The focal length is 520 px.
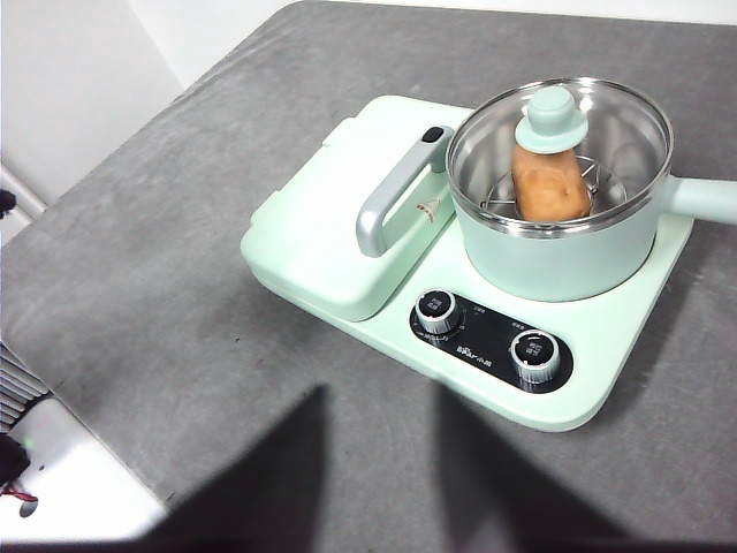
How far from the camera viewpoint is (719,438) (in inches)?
14.60

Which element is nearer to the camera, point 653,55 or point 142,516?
point 142,516

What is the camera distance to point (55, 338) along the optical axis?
62.7 cm

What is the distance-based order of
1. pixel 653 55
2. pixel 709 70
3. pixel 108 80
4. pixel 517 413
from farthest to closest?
pixel 108 80, pixel 653 55, pixel 709 70, pixel 517 413

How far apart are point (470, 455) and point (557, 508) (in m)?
0.017

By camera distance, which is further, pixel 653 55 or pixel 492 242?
pixel 653 55

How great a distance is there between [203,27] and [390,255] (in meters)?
1.127

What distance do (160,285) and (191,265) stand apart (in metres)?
0.043

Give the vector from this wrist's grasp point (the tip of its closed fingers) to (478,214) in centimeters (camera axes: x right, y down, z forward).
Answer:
(7.1, -7.2, 24.7)

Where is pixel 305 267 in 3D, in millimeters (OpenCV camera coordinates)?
(-64, -6, 461)

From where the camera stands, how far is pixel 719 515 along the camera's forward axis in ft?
1.126

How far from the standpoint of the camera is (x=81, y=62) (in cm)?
136.4

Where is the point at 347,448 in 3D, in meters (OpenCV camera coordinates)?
(-0.026, 0.148, 0.442)

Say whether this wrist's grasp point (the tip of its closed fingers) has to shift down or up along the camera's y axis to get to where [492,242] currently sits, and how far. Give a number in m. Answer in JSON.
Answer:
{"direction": "up", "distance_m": 0.053}

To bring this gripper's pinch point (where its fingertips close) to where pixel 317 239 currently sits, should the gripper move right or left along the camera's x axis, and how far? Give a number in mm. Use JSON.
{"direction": "left", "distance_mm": 57}

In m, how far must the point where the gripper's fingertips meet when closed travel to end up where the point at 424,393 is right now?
0.340

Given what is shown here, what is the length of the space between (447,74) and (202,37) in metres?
0.874

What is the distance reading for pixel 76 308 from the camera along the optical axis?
0.649 m

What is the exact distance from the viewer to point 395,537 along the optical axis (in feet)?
1.281

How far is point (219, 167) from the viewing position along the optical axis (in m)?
0.748

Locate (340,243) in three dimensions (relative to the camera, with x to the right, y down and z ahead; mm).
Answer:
(-34, -28, 464)

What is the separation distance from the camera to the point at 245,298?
57.9 cm

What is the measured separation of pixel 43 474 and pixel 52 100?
1173mm

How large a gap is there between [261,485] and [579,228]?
0.307m

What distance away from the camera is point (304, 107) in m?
0.782

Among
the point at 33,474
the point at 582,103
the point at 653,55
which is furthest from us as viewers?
the point at 653,55

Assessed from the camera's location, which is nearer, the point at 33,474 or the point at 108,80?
the point at 33,474
